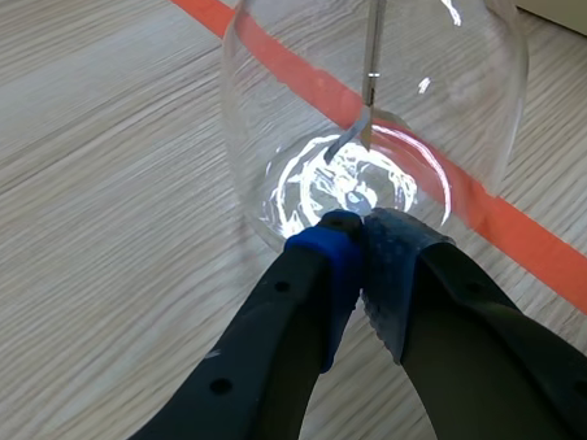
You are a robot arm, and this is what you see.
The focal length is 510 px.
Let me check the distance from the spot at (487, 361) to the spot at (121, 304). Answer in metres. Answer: About 0.14 metres.
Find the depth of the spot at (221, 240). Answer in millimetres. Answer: The camera is 193 millimetres from the spot at (221, 240).
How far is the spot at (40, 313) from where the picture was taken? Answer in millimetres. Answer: It's 181 millimetres away.
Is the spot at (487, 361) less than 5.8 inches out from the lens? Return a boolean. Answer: true
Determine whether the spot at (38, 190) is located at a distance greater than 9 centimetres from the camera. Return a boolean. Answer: true
